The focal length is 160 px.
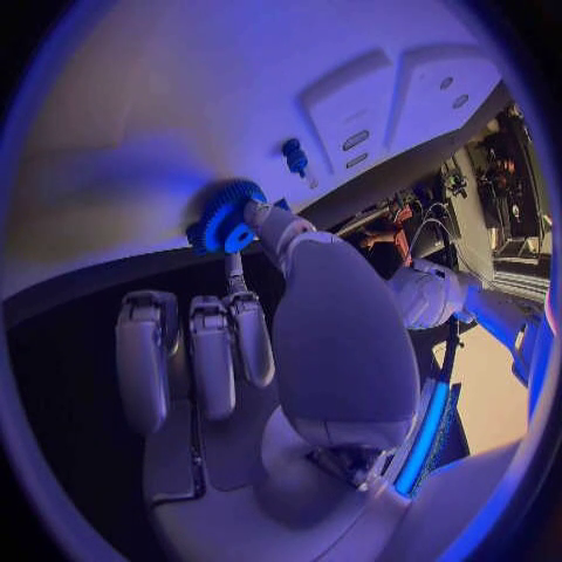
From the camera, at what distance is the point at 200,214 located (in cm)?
12.8

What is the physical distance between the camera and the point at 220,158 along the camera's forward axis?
8.3 cm

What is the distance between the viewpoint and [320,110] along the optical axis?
2.66 inches

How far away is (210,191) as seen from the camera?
0.107m

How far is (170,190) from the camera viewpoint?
0.083 meters

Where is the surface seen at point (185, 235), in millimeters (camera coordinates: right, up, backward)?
(-93, 37, -147)

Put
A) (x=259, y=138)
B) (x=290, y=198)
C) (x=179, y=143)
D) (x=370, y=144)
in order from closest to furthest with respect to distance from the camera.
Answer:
(x=179, y=143)
(x=259, y=138)
(x=370, y=144)
(x=290, y=198)

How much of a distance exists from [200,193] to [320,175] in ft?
0.404

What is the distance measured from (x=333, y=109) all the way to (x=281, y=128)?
32 mm

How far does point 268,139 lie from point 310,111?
0.098 feet

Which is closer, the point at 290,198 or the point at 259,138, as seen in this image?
the point at 259,138

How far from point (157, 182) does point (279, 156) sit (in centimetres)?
8.5

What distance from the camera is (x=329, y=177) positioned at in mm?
168

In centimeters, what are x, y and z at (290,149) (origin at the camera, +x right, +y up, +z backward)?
(1.0, 7.4, -9.7)

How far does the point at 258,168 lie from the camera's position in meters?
0.109

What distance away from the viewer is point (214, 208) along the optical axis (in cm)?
11.2

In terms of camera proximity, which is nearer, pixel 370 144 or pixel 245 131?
pixel 245 131
